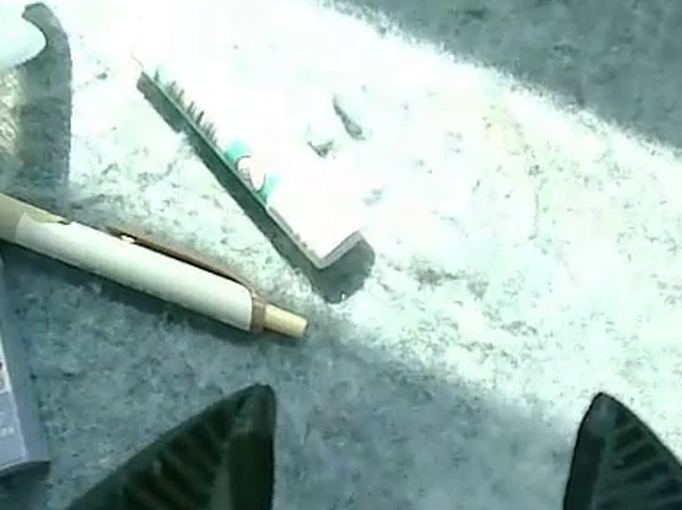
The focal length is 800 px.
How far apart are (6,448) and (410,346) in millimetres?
101

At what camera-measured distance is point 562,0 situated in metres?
0.246

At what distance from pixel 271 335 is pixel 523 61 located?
0.364ft

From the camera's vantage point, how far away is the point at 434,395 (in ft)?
0.685

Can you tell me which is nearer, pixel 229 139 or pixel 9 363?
pixel 9 363

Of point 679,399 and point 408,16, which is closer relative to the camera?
point 679,399

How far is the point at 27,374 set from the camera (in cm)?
20.0

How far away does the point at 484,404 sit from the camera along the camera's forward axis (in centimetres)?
20.9

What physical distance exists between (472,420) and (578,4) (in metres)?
0.131

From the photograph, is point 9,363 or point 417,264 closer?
point 9,363

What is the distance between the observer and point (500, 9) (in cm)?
24.3

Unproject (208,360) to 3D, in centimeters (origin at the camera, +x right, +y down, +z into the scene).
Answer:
(-3.4, 2.7, 20.6)

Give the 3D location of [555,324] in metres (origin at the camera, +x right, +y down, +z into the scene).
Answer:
(0.058, 0.019, 0.216)

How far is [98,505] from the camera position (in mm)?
96

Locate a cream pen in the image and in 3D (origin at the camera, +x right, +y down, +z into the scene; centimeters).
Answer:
(46, 232), at (-7.5, -0.6, 20.4)

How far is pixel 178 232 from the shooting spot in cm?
21.6

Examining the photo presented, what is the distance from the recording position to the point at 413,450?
0.204 m

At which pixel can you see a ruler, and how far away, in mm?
(259, 162), 207 mm

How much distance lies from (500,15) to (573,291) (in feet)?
0.285
